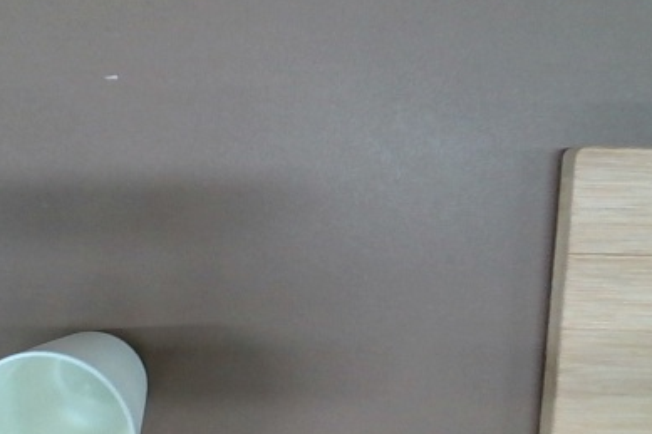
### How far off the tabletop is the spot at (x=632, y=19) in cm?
0.0

